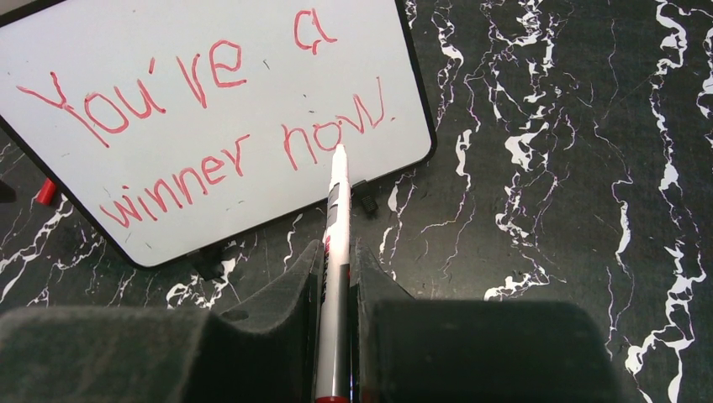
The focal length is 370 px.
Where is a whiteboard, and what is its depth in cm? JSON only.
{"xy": [182, 104], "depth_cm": 26.8}
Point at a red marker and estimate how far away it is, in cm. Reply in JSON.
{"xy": [45, 192], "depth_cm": 40.9}
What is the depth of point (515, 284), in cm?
30.2
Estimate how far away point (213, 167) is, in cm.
29.5
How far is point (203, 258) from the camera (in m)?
0.319
